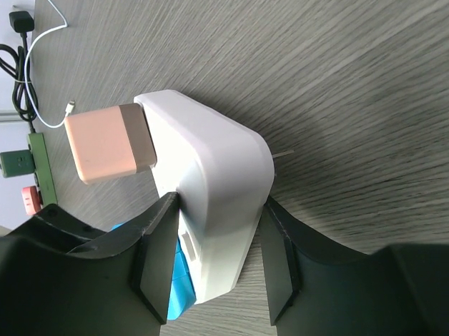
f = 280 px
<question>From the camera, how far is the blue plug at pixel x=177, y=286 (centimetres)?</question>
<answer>I'd estimate 16.8 centimetres.</answer>
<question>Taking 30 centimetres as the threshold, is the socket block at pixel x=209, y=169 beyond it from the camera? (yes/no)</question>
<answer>No</answer>
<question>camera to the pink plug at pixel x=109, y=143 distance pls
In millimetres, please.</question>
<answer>The depth is 161 millimetres.</answer>
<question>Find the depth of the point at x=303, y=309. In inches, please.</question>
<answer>About 2.7 inches from the camera.</answer>
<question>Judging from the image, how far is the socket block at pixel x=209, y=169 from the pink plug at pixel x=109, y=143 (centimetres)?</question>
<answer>It's about 8.2 centimetres.</answer>
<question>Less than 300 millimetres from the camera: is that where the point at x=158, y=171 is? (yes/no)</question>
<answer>Yes</answer>
